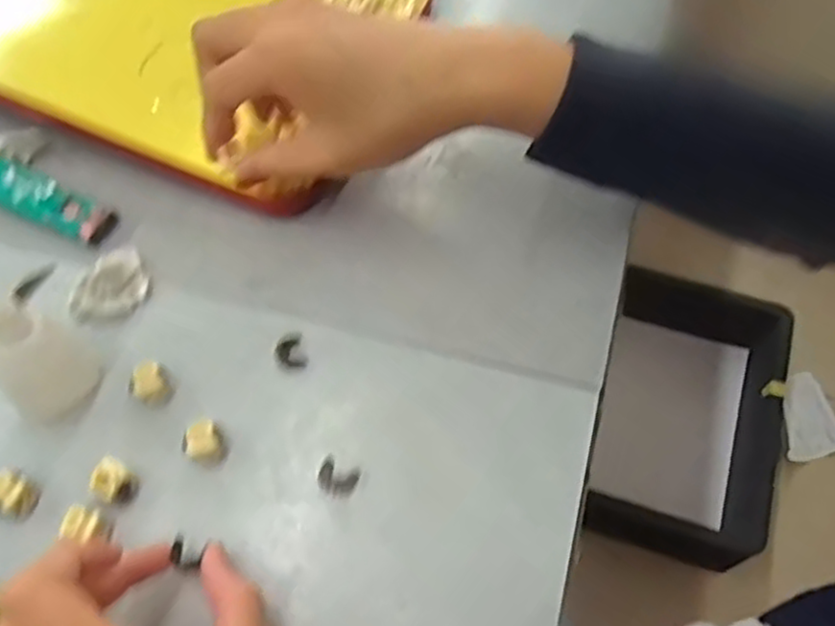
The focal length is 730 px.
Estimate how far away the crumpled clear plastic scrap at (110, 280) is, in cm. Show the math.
Opposite edges: (69, 294), (150, 294)
Physical size: about 3.8 cm
Size in the image = 150 - 69 = 81 px
Depth = focal length * physical size / size in the image = 730 * 3.8 / 81 = 34.2 cm
